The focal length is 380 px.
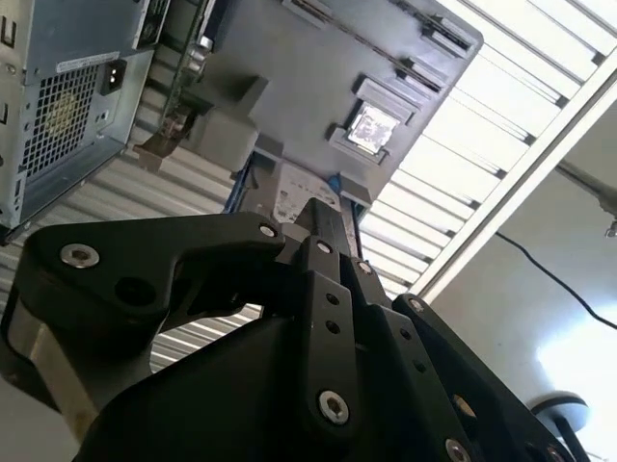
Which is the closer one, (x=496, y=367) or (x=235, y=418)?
(x=235, y=418)

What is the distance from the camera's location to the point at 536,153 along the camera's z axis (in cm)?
36.5

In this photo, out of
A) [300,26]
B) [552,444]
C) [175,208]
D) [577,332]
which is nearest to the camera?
[552,444]

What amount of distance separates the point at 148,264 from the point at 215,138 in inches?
5.87

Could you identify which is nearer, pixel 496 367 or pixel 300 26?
pixel 300 26

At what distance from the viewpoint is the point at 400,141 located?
0.35 metres

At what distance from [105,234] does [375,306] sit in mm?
66

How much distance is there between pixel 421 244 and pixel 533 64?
0.20 meters

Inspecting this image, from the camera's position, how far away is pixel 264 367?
0.07m

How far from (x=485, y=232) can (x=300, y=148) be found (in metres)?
0.22

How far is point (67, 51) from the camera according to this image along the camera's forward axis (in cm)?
19.1

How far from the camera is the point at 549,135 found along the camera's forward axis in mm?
355

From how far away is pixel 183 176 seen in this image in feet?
1.25

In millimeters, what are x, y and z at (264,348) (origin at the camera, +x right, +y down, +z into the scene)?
(-9, 24, 77)

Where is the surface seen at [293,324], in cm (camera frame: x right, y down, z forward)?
(-0.3, 2.1, 8.7)

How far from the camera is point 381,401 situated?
0.252 feet

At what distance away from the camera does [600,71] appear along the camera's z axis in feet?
1.07

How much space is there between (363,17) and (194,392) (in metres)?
0.31

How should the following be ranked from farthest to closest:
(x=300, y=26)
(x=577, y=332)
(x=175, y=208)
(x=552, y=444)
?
(x=577, y=332) → (x=175, y=208) → (x=300, y=26) → (x=552, y=444)

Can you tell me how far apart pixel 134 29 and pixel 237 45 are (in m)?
0.08

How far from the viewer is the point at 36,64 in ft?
0.56

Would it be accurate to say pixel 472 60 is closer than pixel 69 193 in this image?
No

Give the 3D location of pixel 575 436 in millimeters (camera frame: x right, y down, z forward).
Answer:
(1323, 1022, 1870)
